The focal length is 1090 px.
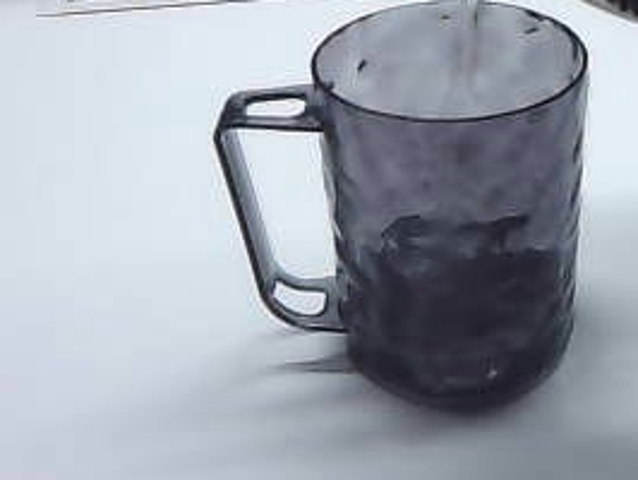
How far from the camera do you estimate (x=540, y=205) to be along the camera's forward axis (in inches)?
11.27

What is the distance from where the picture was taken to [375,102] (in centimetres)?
33.0

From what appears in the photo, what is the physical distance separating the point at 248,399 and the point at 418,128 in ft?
0.356

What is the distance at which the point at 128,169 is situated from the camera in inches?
17.73

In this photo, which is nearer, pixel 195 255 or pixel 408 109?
pixel 408 109

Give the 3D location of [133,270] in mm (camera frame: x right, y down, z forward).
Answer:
(-63, 10, 394)

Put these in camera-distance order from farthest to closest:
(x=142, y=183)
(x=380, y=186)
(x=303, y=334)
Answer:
(x=142, y=183) > (x=303, y=334) > (x=380, y=186)

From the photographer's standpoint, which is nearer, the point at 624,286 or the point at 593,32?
the point at 624,286

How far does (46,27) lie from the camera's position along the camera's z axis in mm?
569

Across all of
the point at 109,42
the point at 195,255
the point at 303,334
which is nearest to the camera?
the point at 303,334

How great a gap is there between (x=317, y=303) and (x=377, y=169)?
3.45 inches

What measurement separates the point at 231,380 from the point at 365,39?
0.111m

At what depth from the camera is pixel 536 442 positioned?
30.7 centimetres

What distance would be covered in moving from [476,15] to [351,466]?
0.442 feet

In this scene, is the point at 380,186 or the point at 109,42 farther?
the point at 109,42

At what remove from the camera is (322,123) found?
0.959 feet

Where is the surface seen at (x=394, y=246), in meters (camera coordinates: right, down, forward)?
(0.020, 0.002, 0.295)

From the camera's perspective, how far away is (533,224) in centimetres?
28.9

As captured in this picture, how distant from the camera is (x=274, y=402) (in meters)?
0.332

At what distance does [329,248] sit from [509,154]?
0.130 meters

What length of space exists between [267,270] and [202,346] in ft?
0.120

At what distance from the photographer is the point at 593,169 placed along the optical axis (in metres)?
0.417

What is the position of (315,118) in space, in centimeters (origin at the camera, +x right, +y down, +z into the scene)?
(-0.1, -3.3, 29.6)
